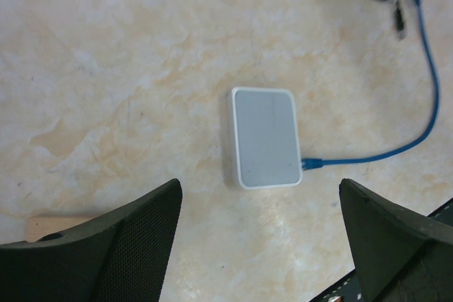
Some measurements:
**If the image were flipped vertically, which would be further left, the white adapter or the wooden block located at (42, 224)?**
The wooden block.

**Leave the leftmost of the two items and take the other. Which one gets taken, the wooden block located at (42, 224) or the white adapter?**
The white adapter.

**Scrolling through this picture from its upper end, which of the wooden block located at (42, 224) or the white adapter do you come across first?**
The white adapter.

